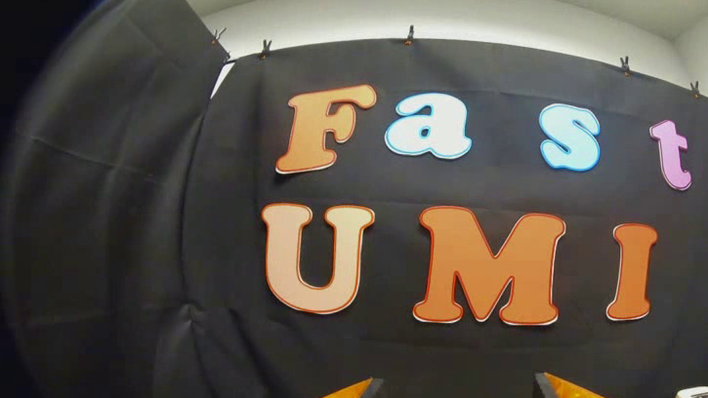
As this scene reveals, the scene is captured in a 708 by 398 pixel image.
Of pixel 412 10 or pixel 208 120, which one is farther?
pixel 412 10

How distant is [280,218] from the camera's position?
0.833 meters

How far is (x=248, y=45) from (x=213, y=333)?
137.0 cm

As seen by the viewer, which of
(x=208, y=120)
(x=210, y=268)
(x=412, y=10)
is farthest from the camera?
(x=412, y=10)

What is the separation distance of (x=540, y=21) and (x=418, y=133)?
46.76 inches

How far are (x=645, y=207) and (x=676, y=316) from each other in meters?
0.395

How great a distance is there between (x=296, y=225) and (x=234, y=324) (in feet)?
1.244

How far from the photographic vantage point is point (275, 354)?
75.3cm

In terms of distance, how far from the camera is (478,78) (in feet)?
2.814

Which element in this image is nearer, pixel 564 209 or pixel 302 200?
pixel 564 209

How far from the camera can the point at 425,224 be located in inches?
28.48

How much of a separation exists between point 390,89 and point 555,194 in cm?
59.5

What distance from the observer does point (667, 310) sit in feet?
1.548

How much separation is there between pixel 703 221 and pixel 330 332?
119.6 cm

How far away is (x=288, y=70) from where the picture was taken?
41.60 inches

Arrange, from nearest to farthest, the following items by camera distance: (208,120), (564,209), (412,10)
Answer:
1. (564,209)
2. (208,120)
3. (412,10)

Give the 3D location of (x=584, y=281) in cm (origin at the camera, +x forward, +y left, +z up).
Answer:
(57.6, -54.6, -22.0)

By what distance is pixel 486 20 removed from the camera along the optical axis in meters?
1.222

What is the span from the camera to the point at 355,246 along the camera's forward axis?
752 mm

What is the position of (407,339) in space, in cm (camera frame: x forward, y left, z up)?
(66.1, -11.1, -37.6)

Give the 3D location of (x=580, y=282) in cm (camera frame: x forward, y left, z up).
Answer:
(57.8, -53.5, -22.2)

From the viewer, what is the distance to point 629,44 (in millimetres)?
1023

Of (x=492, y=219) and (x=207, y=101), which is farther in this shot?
(x=207, y=101)
